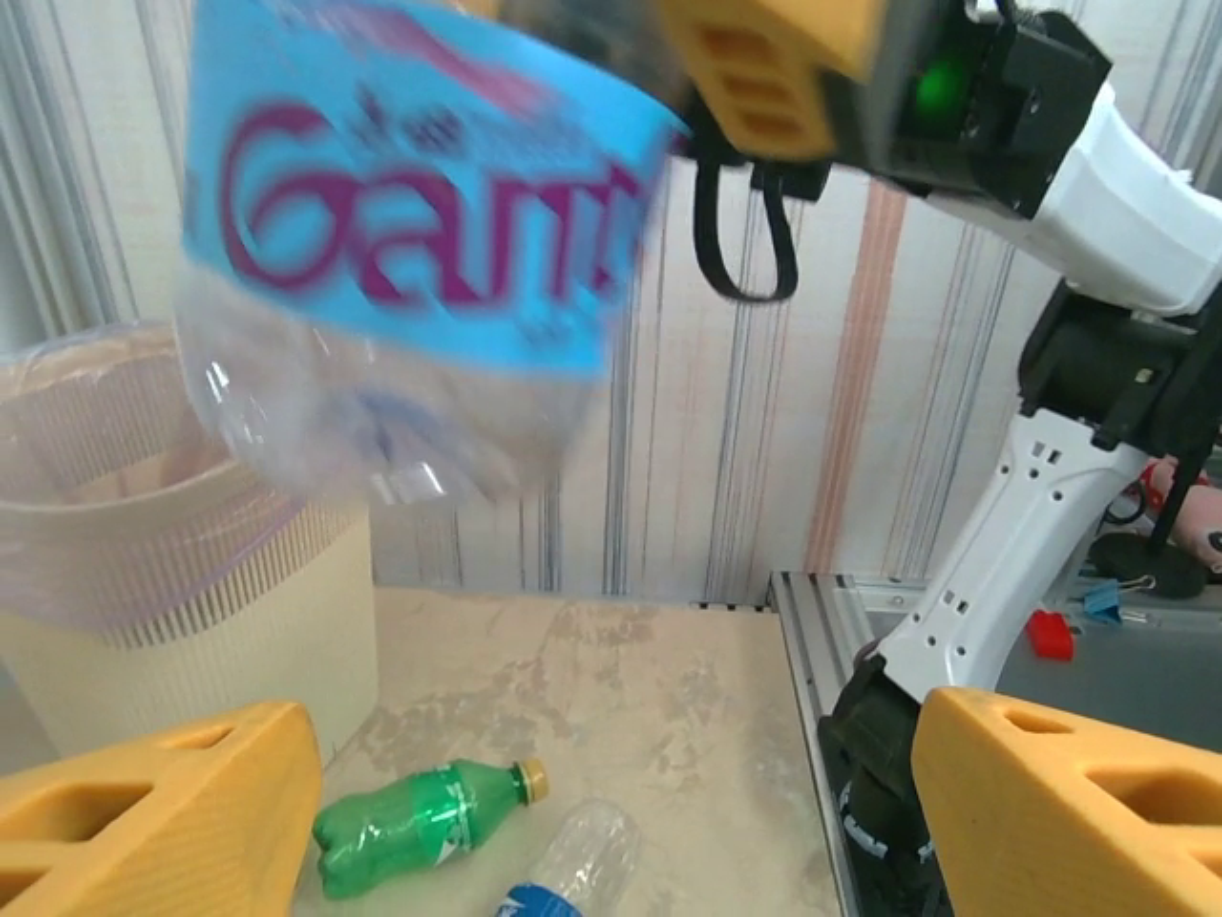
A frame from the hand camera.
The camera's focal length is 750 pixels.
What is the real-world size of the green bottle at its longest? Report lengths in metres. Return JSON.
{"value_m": 0.157}
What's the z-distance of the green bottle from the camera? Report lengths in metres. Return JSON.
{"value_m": 0.492}
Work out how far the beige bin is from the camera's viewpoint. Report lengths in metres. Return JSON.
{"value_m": 0.416}
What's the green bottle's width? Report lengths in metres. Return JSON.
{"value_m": 0.060}
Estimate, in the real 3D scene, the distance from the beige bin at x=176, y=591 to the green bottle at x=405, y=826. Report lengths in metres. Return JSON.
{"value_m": 0.216}
